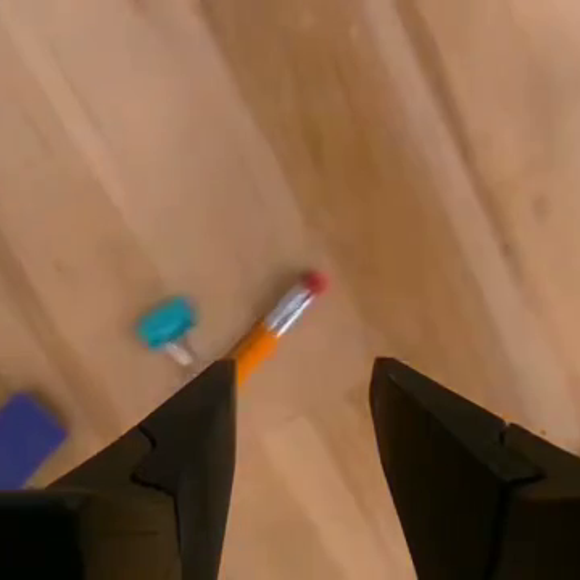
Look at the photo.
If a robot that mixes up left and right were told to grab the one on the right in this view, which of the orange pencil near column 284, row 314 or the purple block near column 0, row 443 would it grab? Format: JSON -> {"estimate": "the purple block"}
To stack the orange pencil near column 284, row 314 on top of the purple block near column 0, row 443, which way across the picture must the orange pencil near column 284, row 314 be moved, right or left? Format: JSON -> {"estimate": "left"}
